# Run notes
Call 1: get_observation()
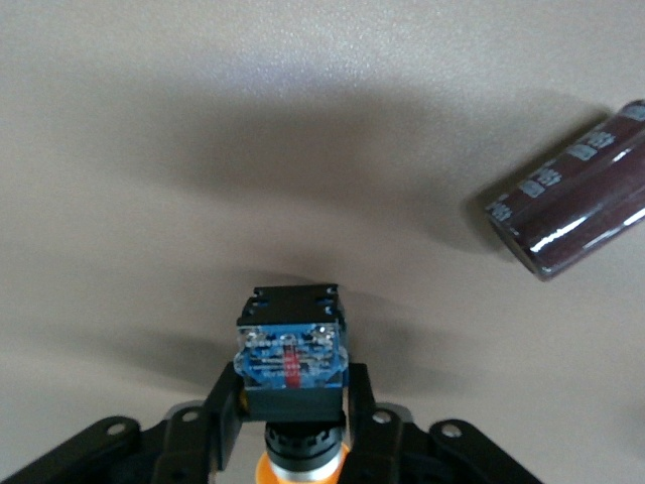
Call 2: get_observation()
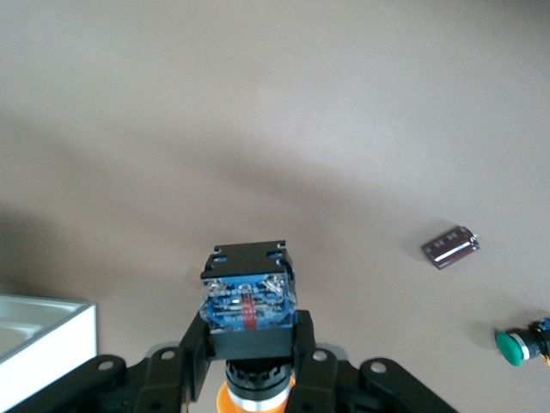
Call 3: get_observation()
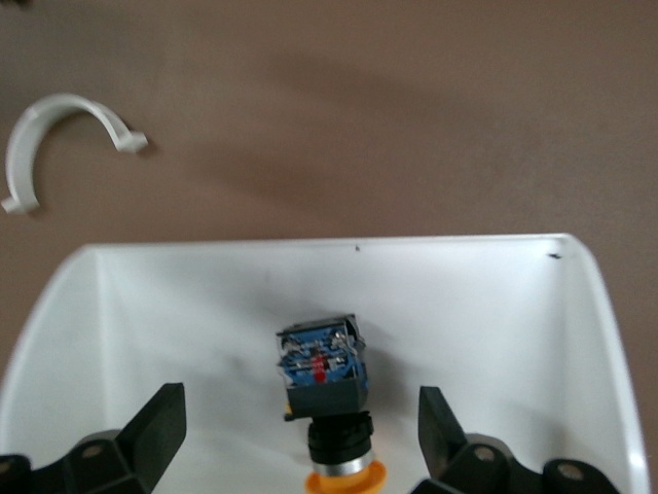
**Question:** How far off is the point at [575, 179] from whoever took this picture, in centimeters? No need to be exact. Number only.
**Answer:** 36

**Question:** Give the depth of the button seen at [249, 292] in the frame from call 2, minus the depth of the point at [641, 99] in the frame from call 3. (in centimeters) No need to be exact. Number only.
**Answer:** -23

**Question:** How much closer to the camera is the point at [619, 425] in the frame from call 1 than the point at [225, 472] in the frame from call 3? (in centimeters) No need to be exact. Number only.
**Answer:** 5

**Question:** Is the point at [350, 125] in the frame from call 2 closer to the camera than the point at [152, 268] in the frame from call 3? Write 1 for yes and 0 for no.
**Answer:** 0

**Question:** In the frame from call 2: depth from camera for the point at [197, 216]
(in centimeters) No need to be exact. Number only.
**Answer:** 43

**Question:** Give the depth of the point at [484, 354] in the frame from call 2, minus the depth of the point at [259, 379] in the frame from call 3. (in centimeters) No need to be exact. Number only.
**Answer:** 20

